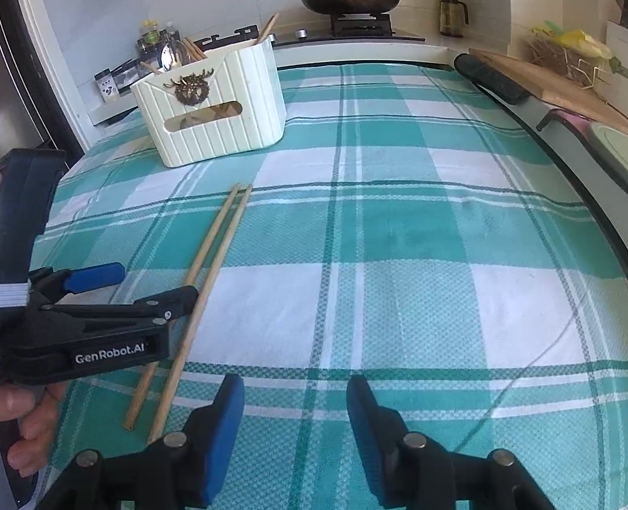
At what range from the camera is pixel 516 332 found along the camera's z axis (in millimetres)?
152

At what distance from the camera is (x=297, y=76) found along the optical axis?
1.918 ft

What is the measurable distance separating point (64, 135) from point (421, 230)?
3.422ft

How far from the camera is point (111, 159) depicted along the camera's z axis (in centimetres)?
45.1

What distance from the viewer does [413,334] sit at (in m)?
0.163

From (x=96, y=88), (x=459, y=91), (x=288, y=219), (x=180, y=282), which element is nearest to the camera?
(x=180, y=282)

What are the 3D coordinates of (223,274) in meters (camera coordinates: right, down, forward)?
(-0.065, 0.013, 0.212)

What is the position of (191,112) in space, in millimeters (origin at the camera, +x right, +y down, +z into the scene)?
(-133, -167, 300)

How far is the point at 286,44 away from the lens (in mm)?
681

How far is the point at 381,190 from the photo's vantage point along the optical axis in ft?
0.845

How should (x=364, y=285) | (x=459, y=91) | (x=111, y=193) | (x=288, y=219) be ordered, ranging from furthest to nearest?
(x=459, y=91), (x=111, y=193), (x=288, y=219), (x=364, y=285)

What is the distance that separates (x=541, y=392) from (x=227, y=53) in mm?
375

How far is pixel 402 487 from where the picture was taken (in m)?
0.059

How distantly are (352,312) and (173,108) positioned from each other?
0.965 feet

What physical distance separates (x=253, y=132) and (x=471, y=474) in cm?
35.2

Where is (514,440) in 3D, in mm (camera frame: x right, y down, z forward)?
(106, 88, 110)

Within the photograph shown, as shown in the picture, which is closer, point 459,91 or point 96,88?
point 459,91

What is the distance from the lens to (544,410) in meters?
0.115

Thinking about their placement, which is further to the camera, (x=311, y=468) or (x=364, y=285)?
(x=364, y=285)

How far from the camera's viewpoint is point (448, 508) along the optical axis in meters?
0.045

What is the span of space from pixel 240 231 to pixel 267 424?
0.153 m

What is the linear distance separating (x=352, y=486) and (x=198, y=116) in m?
0.364

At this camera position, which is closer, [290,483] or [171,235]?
[290,483]
